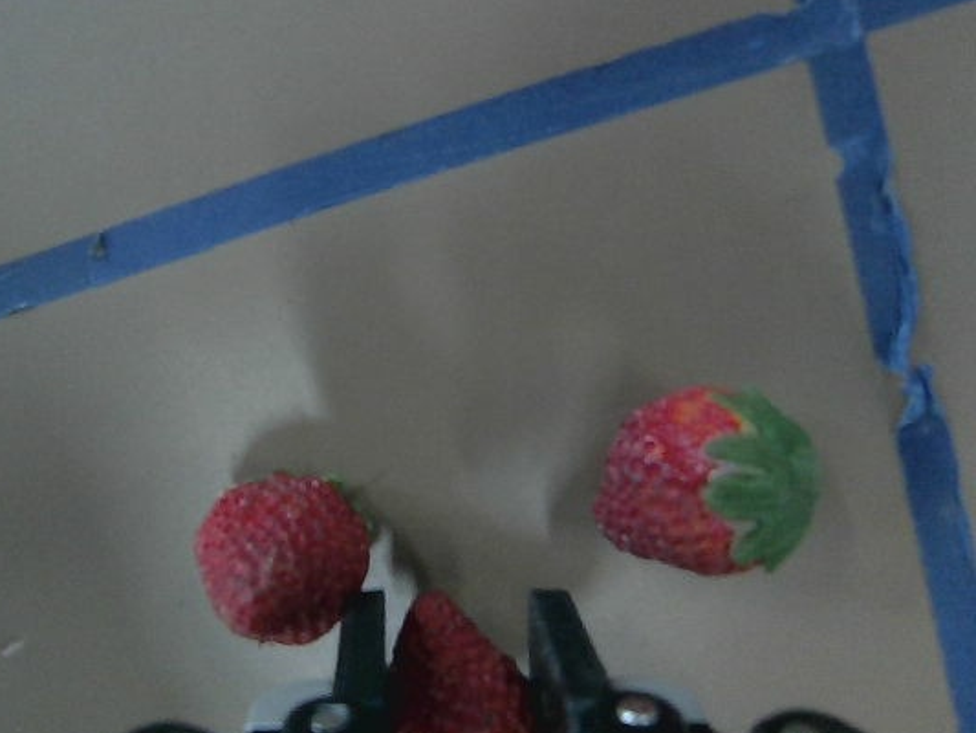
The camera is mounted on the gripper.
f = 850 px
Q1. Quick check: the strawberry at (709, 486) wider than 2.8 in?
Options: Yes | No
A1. No

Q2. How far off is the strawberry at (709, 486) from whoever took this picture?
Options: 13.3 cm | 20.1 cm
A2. 13.3 cm

